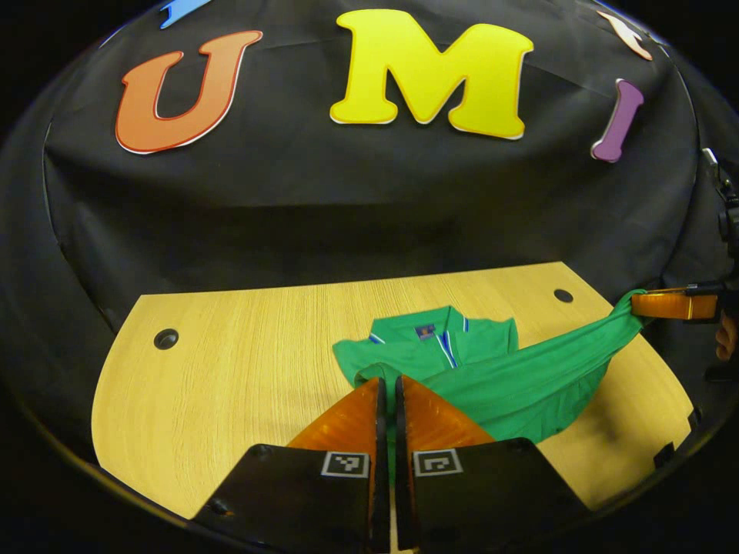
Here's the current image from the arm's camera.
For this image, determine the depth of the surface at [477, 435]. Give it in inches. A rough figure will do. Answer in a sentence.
The distance from the camera to the surface at [477, 435] is 3 inches.
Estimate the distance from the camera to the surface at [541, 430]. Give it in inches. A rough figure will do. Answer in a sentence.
The depth at the surface at [541, 430] is 7 inches.
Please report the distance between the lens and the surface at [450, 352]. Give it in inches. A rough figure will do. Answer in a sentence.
The depth at the surface at [450, 352] is 11 inches.
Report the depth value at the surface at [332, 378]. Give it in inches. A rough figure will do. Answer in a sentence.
The distance from the camera to the surface at [332, 378] is 11 inches.
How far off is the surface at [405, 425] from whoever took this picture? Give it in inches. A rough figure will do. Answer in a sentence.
In camera coordinates, the surface at [405, 425] has a depth of 4 inches.
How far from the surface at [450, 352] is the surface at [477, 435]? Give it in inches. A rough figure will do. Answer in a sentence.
distance from the surface at [477, 435] to the surface at [450, 352] is roughly 9 inches
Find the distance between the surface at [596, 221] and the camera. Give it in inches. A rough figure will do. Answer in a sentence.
The depth at the surface at [596, 221] is 16 inches.
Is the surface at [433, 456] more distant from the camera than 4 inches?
No
